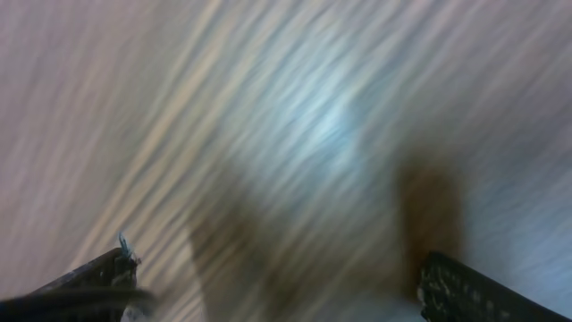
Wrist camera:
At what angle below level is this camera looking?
roughly 72 deg
